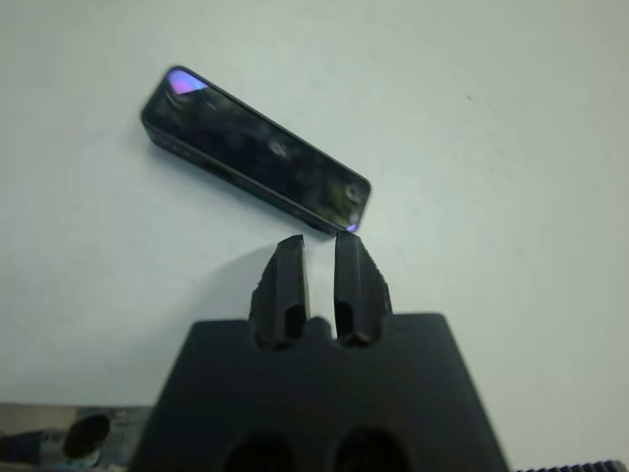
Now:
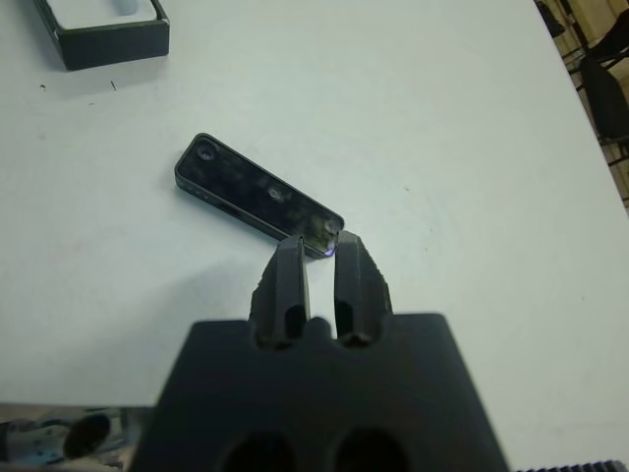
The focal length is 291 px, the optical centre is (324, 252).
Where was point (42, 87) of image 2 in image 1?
out of view
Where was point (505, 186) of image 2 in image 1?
[578, 107]
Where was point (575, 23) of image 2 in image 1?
out of view
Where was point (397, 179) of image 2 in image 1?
[459, 85]
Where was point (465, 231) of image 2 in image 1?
[536, 153]
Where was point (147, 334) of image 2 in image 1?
[182, 237]
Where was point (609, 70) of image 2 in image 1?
out of view
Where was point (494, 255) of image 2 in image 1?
[568, 183]
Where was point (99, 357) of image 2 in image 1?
[129, 258]
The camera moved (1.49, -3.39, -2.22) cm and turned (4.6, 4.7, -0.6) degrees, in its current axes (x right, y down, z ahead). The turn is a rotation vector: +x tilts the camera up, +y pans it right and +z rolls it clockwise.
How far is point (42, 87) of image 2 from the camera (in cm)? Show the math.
In image 1: out of view, so can't triangulate
Estimated depth ~ 12.5 cm
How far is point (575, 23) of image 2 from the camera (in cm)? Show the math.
In image 1: out of view, so can't triangulate
Estimated depth ~ 172.4 cm
